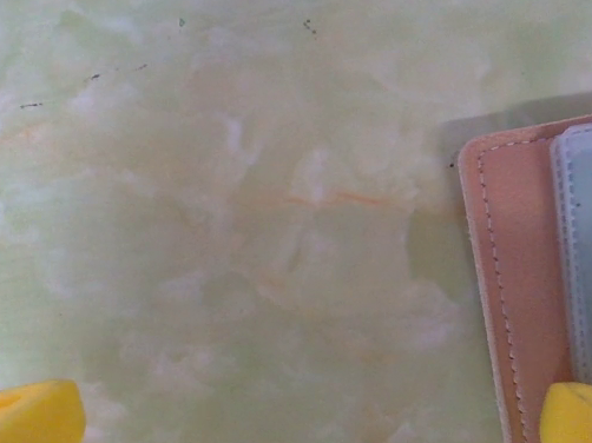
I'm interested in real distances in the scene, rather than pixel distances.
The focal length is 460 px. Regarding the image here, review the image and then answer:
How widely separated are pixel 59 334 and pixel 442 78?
10.4 cm

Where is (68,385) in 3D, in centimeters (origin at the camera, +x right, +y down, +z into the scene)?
(-4.5, 3.2, 9.0)

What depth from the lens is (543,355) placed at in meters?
0.089

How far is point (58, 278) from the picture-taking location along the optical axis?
10.9 centimetres

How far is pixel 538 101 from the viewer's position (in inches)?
3.76

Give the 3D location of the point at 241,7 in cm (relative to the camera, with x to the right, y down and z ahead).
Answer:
(-1.2, -4.8, 10.4)

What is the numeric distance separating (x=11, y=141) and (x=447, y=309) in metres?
0.107

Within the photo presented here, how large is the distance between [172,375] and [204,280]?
0.023 meters

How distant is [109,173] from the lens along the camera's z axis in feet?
0.352

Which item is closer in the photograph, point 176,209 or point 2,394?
point 2,394

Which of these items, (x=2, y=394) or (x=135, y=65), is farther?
(x=135, y=65)

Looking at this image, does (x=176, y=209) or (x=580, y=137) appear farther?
(x=176, y=209)

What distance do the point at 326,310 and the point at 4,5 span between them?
4.09 inches

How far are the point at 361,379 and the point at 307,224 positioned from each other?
36 mm

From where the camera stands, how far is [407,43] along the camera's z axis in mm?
99

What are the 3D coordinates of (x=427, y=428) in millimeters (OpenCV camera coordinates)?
(28, 45, 98)

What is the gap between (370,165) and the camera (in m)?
0.100

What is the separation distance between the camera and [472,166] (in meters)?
0.096

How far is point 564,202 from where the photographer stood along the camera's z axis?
8.6 cm

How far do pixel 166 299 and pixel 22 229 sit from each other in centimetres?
3.9

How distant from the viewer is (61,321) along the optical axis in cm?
10.9
